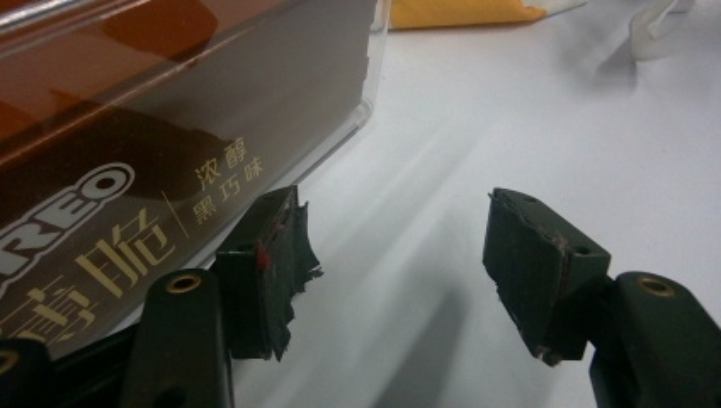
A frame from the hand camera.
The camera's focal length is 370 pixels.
* **lens-to-point x=432, y=94 distance:** 17 centimeters
* **nearer of point x=361, y=310 and point x=305, y=160:** point x=361, y=310
* **point x=560, y=371 depth:** 11 centimeters
* **d(point x=310, y=223, point x=529, y=296):** 7 centimeters
* **nearer to lens (point x=529, y=296 / point x=310, y=223):** point x=529, y=296
* **point x=194, y=264 depth value:** 11 centimeters
